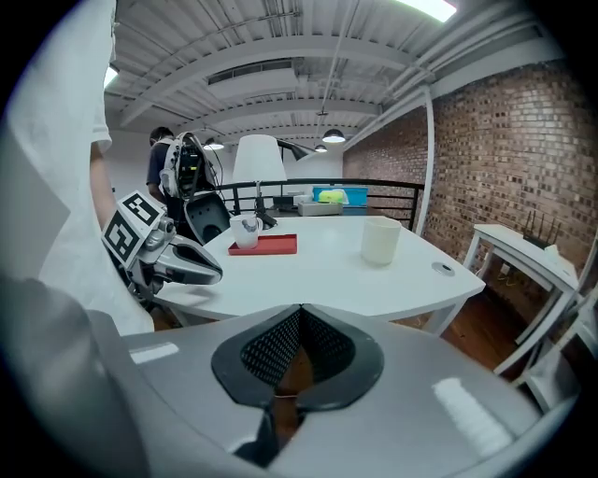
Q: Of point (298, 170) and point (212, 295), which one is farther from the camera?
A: point (298, 170)
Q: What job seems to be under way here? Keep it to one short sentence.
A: Two grippers seem to be set up to handle the cups on the table.
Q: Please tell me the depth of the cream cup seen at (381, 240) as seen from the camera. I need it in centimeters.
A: 28.9 cm
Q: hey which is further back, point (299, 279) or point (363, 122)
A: point (363, 122)
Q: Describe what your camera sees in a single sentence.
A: A black-tipped gripper faces a white table holding a lamp, a pale cup and a smaller cup on a red tray, with another gripper at the left, a person in the background and a brick wall on the right.
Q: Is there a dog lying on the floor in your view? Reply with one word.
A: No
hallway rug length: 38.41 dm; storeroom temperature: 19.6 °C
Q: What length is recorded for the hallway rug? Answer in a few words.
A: 38.41 dm
